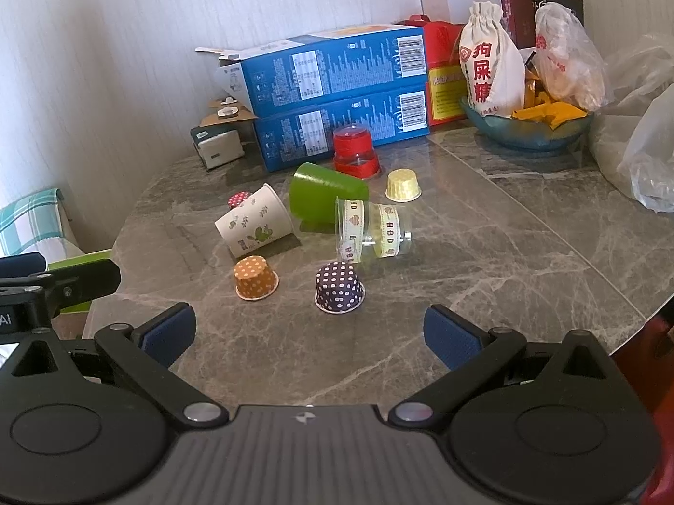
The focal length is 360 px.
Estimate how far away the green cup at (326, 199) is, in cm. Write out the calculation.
True span ≈ 6.4 cm
Edges: (319, 223), (335, 171)
Span in pixels = √((335 − 319)² + (223 − 171)²) = 54 px
Distance = focal length × true span ÷ span in pixels = 360 × 6.4 ÷ 54 = 42.7 cm
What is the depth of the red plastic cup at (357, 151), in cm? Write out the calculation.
True span ≈ 6.2 cm
Edges: (333, 159), (373, 147)
Span in pixels = √((373 − 333)² + (159 − 147)²) = 42 px
Distance = focal length × true span ÷ span in pixels = 360 × 6.2 ÷ 42 = 53.1 cm
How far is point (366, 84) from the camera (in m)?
0.546
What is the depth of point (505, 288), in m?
0.294
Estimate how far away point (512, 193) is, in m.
0.413
